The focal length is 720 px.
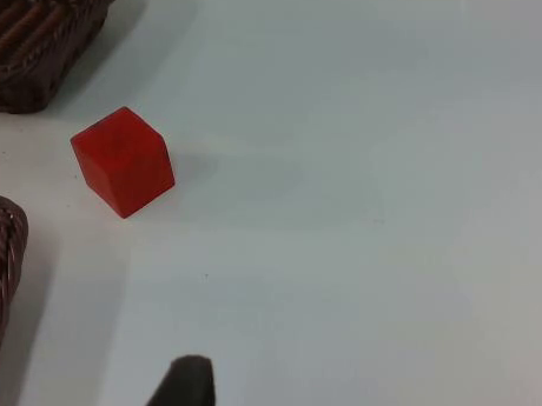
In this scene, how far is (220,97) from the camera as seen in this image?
23.10 inches

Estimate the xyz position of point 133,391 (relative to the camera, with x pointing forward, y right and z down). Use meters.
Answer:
(0.419, -0.080, 0.111)

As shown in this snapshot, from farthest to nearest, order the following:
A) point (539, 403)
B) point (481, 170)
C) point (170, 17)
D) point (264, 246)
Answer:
point (170, 17)
point (481, 170)
point (264, 246)
point (539, 403)

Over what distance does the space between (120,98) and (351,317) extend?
279 mm

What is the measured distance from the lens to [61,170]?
54.3 centimetres

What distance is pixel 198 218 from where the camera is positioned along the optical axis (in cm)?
50.3

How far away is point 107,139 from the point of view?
1.620 feet

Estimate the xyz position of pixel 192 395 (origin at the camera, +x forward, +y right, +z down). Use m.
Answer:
(0.097, -0.011, 0.026)

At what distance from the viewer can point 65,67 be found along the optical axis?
58.9 cm

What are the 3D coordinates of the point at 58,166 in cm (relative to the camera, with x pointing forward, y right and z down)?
(54.5, -16.3, -2.8)

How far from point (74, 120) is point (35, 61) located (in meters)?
0.064

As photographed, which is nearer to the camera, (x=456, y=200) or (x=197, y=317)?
(x=197, y=317)

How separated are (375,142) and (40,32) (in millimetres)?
317

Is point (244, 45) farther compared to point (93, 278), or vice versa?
point (244, 45)

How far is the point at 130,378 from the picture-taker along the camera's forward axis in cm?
42.5

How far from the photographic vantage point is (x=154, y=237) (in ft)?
1.621

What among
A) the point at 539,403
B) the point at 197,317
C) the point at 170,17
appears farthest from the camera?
the point at 170,17

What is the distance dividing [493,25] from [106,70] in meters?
0.333

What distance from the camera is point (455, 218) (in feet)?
1.608

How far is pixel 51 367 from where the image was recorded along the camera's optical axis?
17.01 inches

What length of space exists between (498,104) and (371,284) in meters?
0.198

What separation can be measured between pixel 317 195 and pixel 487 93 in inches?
6.61

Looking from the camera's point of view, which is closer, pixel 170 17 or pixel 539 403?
pixel 539 403
